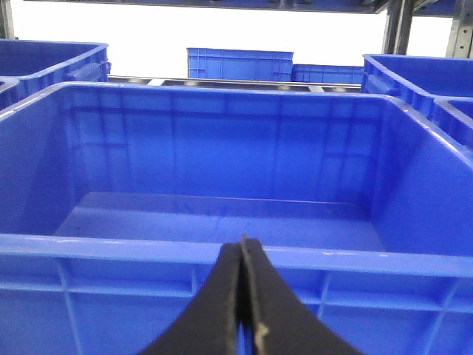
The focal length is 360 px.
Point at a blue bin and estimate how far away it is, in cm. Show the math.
Position in the image: (208, 63)
Endpoints: (188, 62), (291, 66)
Size in the image = √((291 − 188)² + (66 − 62)²) = 103 px
Physical size ≈ 42.3 cm
Depth = focal length × physical size / size in the image = 360 × 42.3 / 103 = 147.8 cm
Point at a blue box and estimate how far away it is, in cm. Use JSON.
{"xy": [304, 73], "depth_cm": 180.4}
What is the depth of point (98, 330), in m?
0.217
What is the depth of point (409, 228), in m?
0.385
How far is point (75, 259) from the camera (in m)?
0.190
